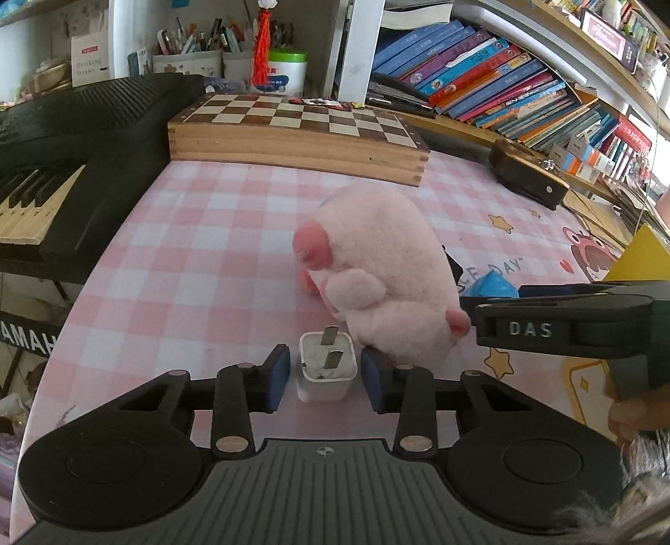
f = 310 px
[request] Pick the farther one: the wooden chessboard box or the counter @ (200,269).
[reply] wooden chessboard box
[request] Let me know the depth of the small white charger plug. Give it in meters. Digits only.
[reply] 0.136
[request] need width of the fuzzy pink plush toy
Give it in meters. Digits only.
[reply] 0.064
